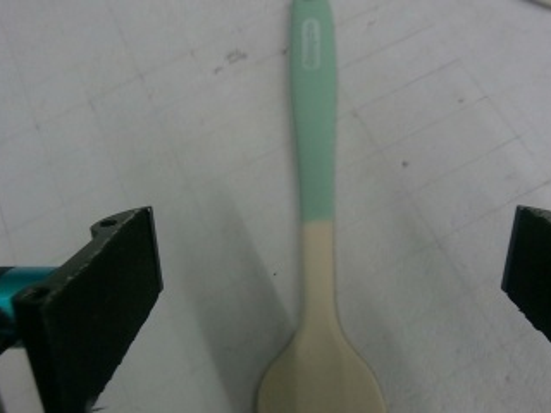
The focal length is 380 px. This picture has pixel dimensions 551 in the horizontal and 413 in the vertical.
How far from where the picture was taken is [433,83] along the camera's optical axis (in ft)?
0.47

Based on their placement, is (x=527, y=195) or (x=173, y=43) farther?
(x=173, y=43)

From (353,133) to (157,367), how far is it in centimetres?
10.8

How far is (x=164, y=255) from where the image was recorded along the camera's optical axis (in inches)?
5.37

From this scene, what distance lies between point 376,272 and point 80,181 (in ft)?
0.38

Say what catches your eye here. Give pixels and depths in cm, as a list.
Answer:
- spoon (315, 224): 13.2 cm

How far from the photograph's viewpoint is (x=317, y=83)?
0.15 meters

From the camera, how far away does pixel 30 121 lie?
6.19 inches

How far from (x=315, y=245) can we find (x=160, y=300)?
5.8cm

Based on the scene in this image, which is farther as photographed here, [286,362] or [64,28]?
[64,28]

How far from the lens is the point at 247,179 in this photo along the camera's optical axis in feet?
0.46

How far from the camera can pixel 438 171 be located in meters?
0.13

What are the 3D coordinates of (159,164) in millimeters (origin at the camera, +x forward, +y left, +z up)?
(146, 44, 16)

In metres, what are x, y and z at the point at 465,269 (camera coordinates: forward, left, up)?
(0.124, -0.064, -0.021)

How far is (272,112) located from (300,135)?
0.049 feet

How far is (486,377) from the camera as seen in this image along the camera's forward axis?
11.5 centimetres

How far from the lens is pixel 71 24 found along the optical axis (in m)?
0.17
